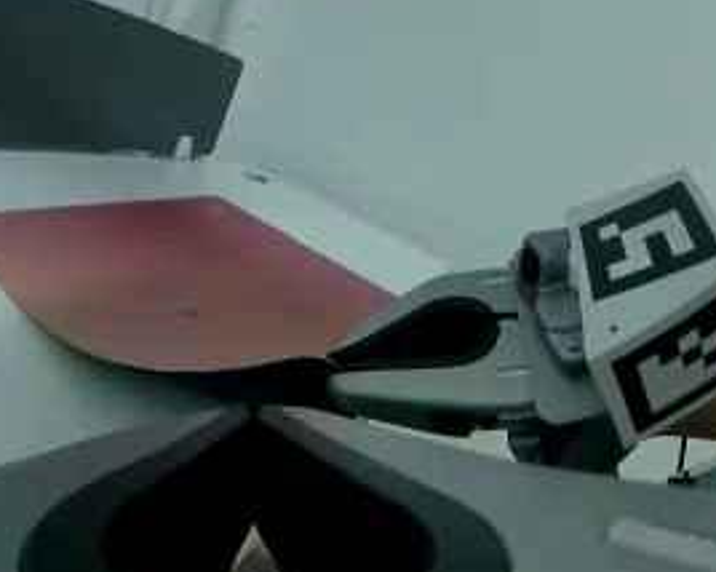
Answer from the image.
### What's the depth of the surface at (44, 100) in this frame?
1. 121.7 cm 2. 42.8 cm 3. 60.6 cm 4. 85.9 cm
2

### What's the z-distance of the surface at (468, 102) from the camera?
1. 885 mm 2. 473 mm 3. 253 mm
1

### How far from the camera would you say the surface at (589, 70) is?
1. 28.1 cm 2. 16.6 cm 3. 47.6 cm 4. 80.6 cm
4

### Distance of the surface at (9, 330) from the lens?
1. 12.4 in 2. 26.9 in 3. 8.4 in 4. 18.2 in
3

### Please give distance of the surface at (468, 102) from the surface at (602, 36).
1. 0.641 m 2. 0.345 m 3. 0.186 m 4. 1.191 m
2

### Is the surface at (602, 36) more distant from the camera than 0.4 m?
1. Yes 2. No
1

